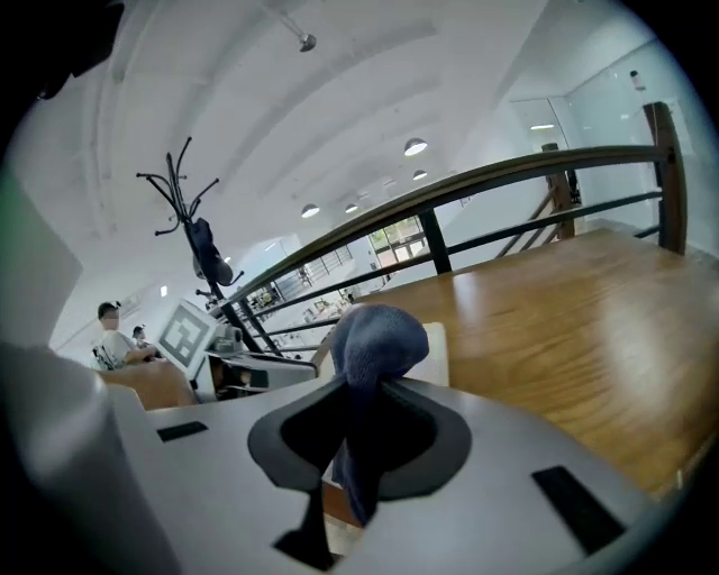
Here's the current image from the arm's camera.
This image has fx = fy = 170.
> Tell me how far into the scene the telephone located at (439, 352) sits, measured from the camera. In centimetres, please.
Approximately 19.0 cm.
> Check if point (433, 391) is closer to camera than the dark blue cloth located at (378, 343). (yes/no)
yes
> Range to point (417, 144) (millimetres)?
The depth is 3177 mm.
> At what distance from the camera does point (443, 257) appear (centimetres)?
Point (443, 257) sits about 59.2 cm away.
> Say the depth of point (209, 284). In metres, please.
It's 0.596 m away.
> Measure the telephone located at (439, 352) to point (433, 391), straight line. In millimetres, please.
Best guess: 131 mm.
